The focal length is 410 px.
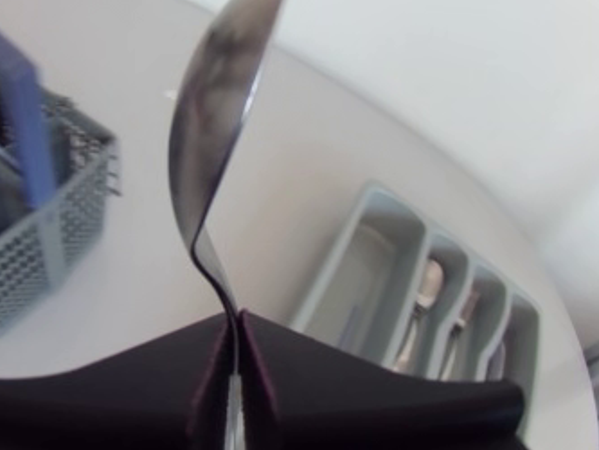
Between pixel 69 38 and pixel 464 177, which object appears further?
pixel 464 177

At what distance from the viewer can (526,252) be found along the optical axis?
62.4cm

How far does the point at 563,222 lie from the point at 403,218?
1.490ft

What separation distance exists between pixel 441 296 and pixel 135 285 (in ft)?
1.06

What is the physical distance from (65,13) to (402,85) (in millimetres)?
575

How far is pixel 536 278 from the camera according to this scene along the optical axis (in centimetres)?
59.5

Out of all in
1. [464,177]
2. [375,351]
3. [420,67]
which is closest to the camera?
[375,351]

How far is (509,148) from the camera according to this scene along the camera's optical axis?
0.64 meters

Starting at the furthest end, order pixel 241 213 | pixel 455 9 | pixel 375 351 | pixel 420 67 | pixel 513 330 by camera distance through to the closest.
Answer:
pixel 420 67 → pixel 455 9 → pixel 513 330 → pixel 241 213 → pixel 375 351

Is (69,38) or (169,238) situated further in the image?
(69,38)

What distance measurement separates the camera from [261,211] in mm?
434

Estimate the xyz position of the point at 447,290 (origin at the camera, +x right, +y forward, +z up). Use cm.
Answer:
(16.8, 43.8, -7.4)

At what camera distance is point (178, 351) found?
7.0 cm

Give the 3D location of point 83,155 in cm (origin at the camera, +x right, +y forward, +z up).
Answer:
(-14.8, 25.2, 4.8)

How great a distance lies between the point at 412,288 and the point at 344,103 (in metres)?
0.37

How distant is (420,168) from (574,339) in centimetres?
39.8

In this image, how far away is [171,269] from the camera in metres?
0.35

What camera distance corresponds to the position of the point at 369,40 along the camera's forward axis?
625mm

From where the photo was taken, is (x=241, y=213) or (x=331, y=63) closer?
(x=241, y=213)

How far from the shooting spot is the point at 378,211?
454mm

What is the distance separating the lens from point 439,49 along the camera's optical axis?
590 millimetres

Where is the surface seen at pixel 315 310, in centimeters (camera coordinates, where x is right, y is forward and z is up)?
(1.6, 38.6, -8.1)

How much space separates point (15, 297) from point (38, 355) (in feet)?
0.17
